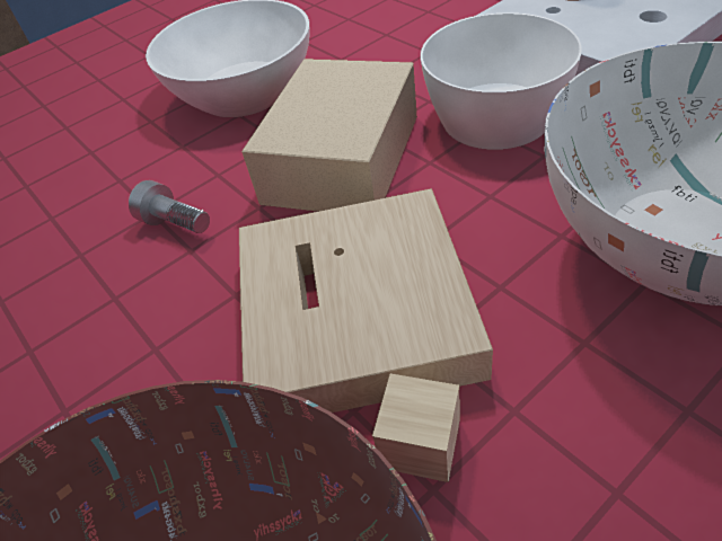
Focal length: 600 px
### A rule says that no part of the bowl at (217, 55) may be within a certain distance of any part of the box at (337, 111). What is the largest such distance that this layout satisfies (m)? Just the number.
0.012

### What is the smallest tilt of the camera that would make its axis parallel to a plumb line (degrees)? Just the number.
43

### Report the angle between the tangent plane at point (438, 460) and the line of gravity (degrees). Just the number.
0

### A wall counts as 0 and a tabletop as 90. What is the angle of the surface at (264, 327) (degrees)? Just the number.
90

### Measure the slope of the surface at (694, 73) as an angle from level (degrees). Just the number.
78

